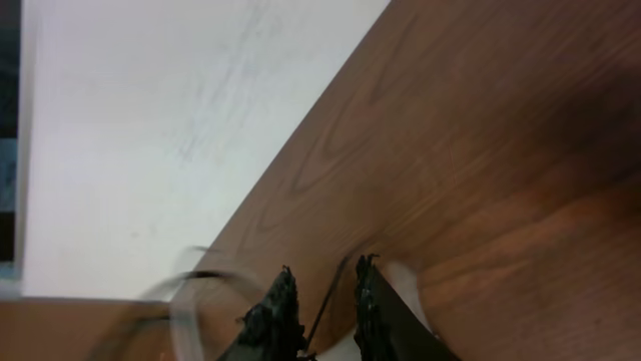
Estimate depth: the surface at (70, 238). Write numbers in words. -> sixty-seven centimetres
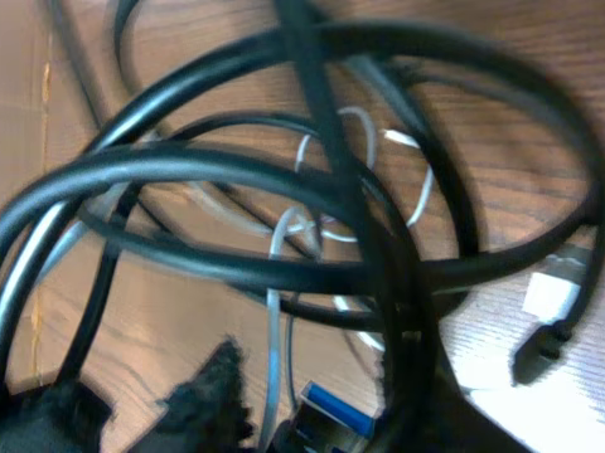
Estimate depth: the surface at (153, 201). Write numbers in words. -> fifty-one centimetres
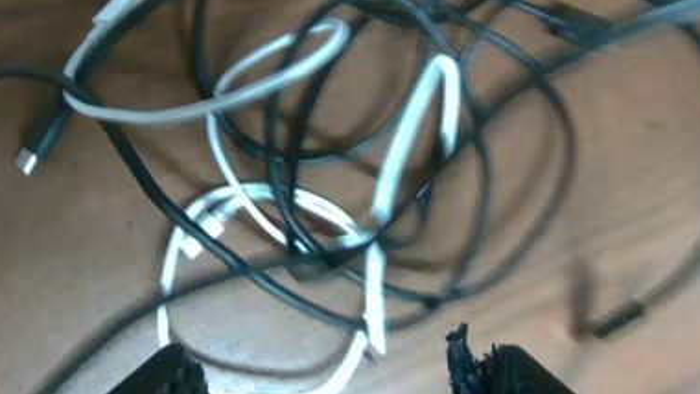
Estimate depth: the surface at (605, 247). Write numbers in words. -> twenty-nine centimetres
